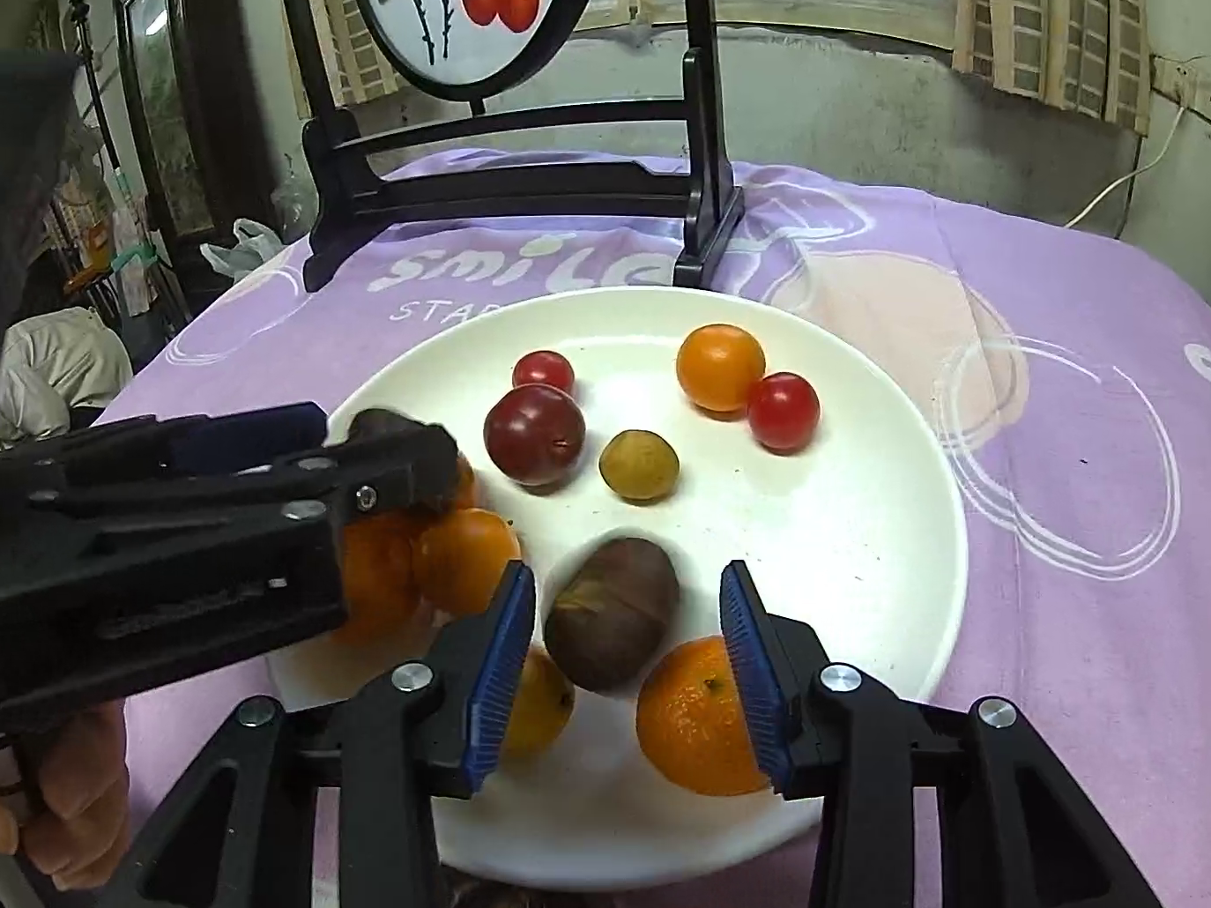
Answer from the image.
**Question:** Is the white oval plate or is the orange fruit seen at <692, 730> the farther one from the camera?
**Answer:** white oval plate

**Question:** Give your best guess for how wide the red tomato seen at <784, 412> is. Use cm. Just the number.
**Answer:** 2.9

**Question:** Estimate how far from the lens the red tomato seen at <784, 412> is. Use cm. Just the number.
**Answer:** 20.2

